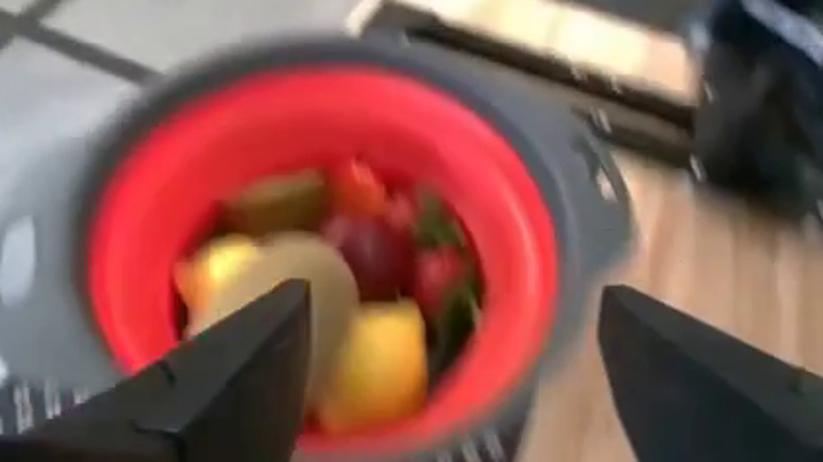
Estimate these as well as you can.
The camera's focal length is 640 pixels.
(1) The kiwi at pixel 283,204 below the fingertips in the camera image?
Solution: No.
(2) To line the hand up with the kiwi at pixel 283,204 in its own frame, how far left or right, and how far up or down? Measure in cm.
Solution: The sideways and vertical offset from the gripper's axis to the kiwi at pixel 283,204 is 6.5 centimeters left and 4.0 centimeters down.
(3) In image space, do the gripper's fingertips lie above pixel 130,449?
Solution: Yes.
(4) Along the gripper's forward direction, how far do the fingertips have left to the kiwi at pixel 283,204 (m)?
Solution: That'd be 0.176 meters.
